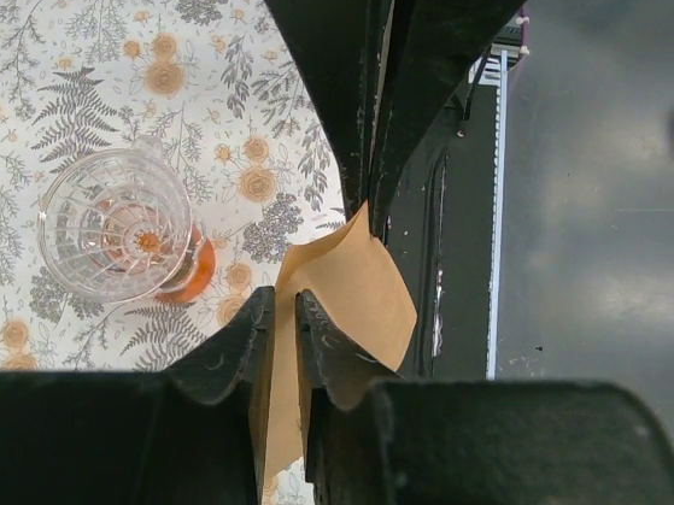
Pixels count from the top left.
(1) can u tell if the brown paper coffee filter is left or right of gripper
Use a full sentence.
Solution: The side of the gripper that the brown paper coffee filter is on is the right.
